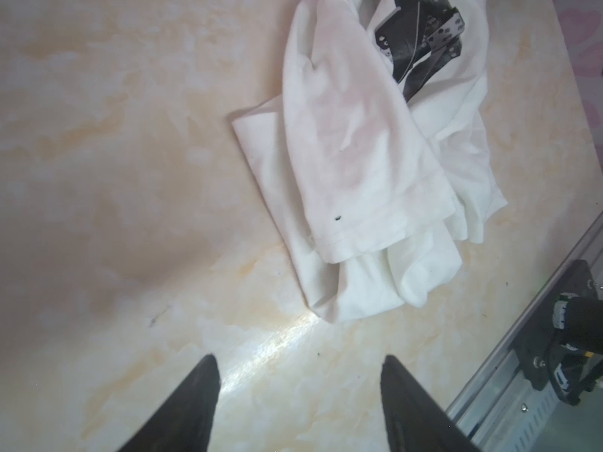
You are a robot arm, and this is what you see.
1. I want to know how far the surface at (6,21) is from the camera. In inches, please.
I'd estimate 5.8 inches.
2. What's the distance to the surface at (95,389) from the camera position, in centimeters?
15.5 centimeters or so.
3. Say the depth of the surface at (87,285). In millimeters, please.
I'd estimate 155 millimeters.
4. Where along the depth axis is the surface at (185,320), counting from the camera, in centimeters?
17.6 centimeters, roughly.
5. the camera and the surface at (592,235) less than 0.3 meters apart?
no
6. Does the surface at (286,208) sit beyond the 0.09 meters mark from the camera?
yes
